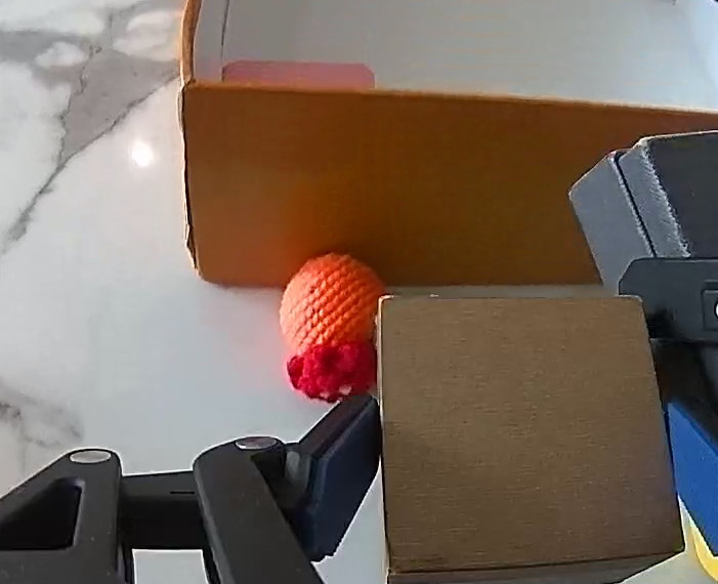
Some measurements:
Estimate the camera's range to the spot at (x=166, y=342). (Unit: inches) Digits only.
11.9
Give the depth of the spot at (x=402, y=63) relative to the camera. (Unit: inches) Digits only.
15.4
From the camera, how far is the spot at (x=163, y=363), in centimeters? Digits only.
29.7
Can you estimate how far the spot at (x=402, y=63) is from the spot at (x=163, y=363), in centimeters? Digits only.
20.1
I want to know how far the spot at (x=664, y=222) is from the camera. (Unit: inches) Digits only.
6.8
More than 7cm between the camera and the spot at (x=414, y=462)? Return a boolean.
true
